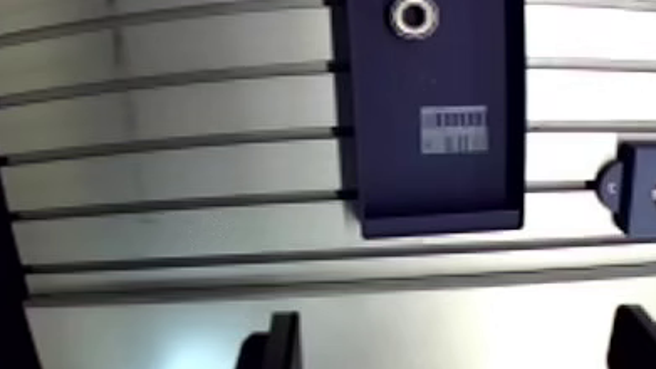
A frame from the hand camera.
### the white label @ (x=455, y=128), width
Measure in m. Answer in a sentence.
It's about 0.036 m across.

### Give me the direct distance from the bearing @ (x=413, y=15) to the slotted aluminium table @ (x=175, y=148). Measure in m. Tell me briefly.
Around 0.206 m.

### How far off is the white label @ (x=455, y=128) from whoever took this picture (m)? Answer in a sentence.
It's 0.474 m away.

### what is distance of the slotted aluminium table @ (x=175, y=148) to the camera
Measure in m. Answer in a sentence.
It's roughly 0.483 m from the lens.

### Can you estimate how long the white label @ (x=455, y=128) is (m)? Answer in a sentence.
It's 0.052 m long.

